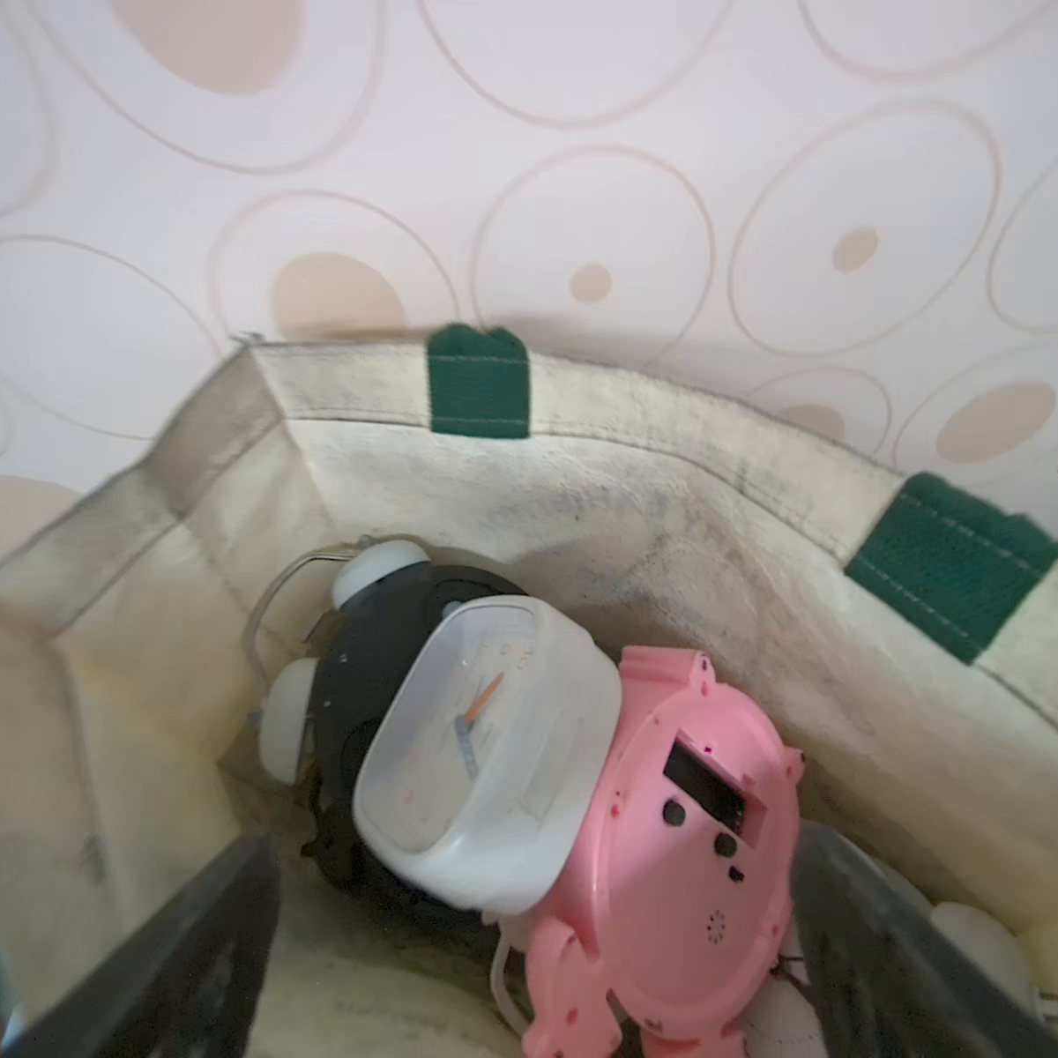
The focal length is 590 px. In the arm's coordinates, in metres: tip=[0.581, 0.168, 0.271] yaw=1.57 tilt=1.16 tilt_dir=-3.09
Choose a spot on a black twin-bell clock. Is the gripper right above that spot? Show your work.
Black twin-bell clock: pixel (366, 659)
Where the gripper would land: (577, 945)
Offset right in the image: about -0.086 m
Offset up in the image: about 0.096 m
Image right, in the arm's axes = (cos(yaw), sin(yaw)) = (cos(1.57), sin(1.57)) = (0.001, 1.000)
Image up, in the arm's axes = (-sin(yaw), cos(yaw)) = (-1.000, 0.001)
Move = offset right * image right + offset up * image up = -0.086 * (0.001, 1.000) + 0.096 * (-1.000, 0.001) = (-0.096, -0.086) m
Goal = tip + move = (0.581, 0.168) + (-0.096, -0.086) = (0.485, 0.082) m
Length of the move = sqrt((-0.096)^2 + (-0.086)^2) = 0.129 m
Lined up (within 0.02 m)? 0.129 >= 0.02, so no
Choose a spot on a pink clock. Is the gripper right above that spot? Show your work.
Pink clock: pixel (688, 825)
Where the gripper would land: (577, 945)
Offset right in the image: about 0.038 m
Offset up in the image: about 0.035 m
Image right, in the arm's axes = (cos(yaw), sin(yaw)) = (cos(1.57), sin(1.57)) = (0.001, 1.000)
Image up, in the arm's axes = (-sin(yaw), cos(yaw)) = (-1.000, 0.001)
Move = offset right * image right + offset up * image up = 0.038 * (0.001, 1.000) + 0.035 * (-1.000, 0.001) = (-0.035, 0.038) m
Goal = tip + move = (0.581, 0.168) + (-0.035, 0.038) = (0.546, 0.206) m
Length of the move = sqrt((-0.035)^2 + 0.038^2) = 0.052 m
Lined up (within 0.02 m)? 0.052 >= 0.02, so no
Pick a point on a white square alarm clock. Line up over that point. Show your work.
White square alarm clock: pixel (485, 741)
Where the gripper would land: (577, 945)
Offset right in the image: about -0.025 m
Offset up in the image: about 0.047 m
Image right, in the arm's axes = (cos(yaw), sin(yaw)) = (cos(1.57), sin(1.57)) = (0.001, 1.000)
Image up, in the arm's axes = (-sin(yaw), cos(yaw)) = (-1.000, 0.001)
Move = offset right * image right + offset up * image up = -0.025 * (0.001, 1.000) + 0.047 * (-1.000, 0.001) = (-0.047, -0.025) m
Goal = tip + move = (0.581, 0.168) + (-0.047, -0.025) = (0.534, 0.143) m
Length of the move = sqrt((-0.047)^2 + (-0.025)^2) = 0.053 m
Lined up already (within 0.02 m)? 0.053 >= 0.02, so no
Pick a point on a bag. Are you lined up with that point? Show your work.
Bag: pixel (604, 477)
Where the gripper would land: (577, 945)
Offset right in the image: about 0.019 m
Offset up in the image: about 0.143 m
Image right, in the arm's axes = (cos(yaw), sin(yaw)) = (cos(1.57), sin(1.57)) = (0.001, 1.000)
Image up, in the arm's axes = (-sin(yaw), cos(yaw)) = (-1.000, 0.001)
Move = offset right * image right + offset up * image up = 0.019 * (0.001, 1.000) + 0.143 * (-1.000, 0.001) = (-0.143, 0.019) m
Goal = tip + move = (0.581, 0.168) + (-0.143, 0.019) = (0.438, 0.187) m
Length of the move = sqrt((-0.143)^2 + 0.019^2) = 0.144 m
Lined up (within 0.02 m)? 0.144 >= 0.02, so no
